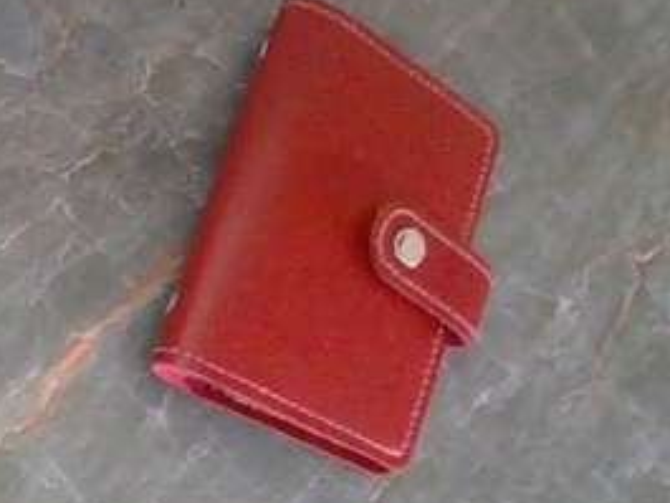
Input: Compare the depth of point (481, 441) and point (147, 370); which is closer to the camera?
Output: Point (147, 370)
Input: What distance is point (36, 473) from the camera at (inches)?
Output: 9 inches
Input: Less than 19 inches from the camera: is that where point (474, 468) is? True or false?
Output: True
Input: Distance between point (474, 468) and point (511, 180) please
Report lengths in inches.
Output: 3 inches
